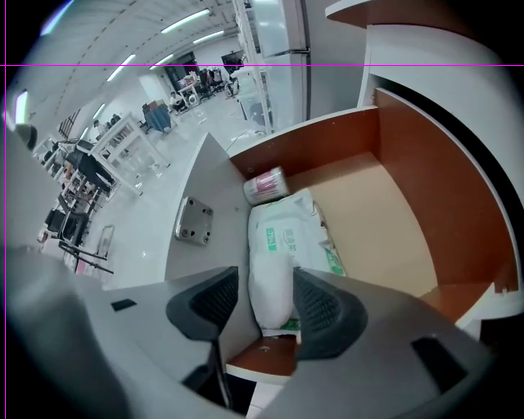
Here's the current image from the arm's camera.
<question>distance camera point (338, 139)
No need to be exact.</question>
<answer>177mm</answer>
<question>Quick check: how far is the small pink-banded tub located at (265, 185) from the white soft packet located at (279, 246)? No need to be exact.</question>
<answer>108mm</answer>
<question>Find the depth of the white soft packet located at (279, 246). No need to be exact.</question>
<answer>152mm</answer>
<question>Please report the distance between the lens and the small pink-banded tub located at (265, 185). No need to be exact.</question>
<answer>211mm</answer>
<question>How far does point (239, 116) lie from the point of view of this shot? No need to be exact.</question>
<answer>1644mm</answer>
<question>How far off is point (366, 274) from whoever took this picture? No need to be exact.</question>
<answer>127mm</answer>
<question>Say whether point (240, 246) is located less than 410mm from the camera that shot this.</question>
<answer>Yes</answer>
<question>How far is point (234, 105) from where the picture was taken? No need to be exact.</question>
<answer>2074mm</answer>
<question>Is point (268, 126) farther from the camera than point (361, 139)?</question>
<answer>Yes</answer>
